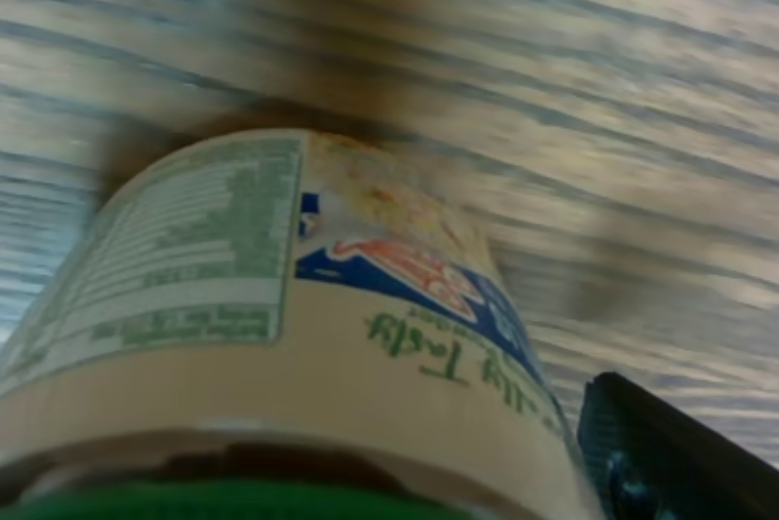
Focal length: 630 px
### Please state the horizontal and vertical adjustment that aligns the gripper's axis with the jar at (x=293, y=308). Give it in cm.
left by 0.3 centimetres; up by 3.5 centimetres

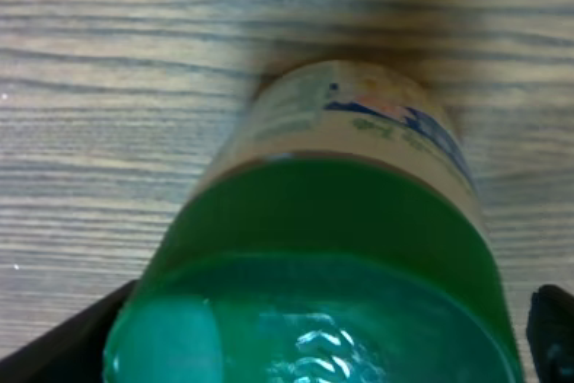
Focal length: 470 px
### Please state the horizontal and vertical adjustment that aligns the gripper's axis with the green lid at (x=324, y=267). Give it in cm.
left by 0.3 centimetres; up by 2.6 centimetres

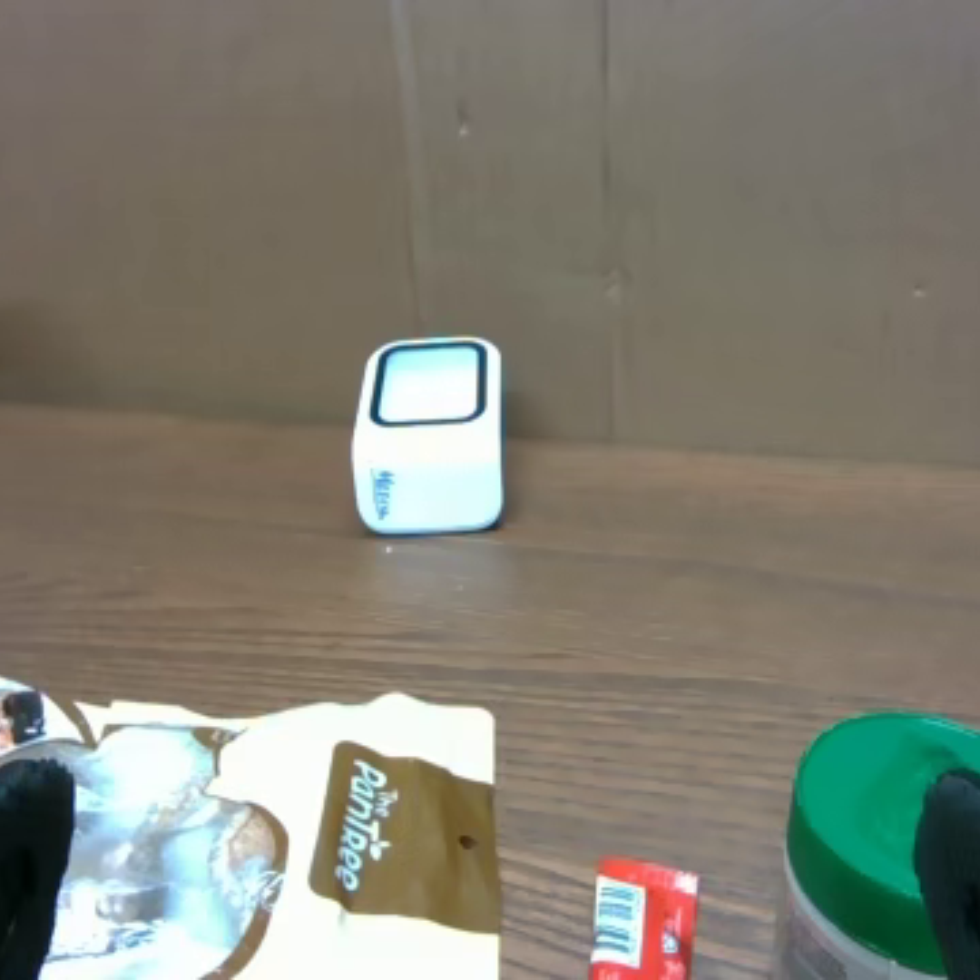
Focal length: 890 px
### Please state the horizontal and vertical adjustment that aligns the gripper's axis with the red stick packet. Give it in cm.
right by 4.6 centimetres; down by 17.2 centimetres

